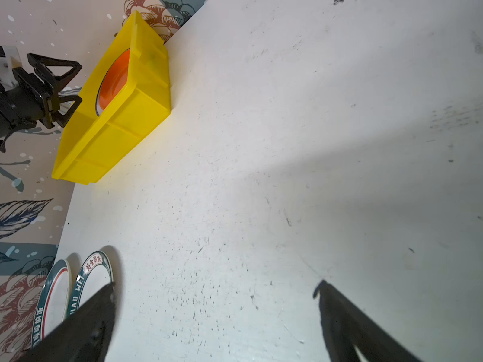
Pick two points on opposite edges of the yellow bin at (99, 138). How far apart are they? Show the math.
True size ≈ 39.6 cm
Edges: (72, 181), (163, 44)
Apparent size = √((163 - 72)² + (181 - 44)²) = 164 px
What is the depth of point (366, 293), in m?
0.153
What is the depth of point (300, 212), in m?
0.200
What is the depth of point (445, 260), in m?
0.133
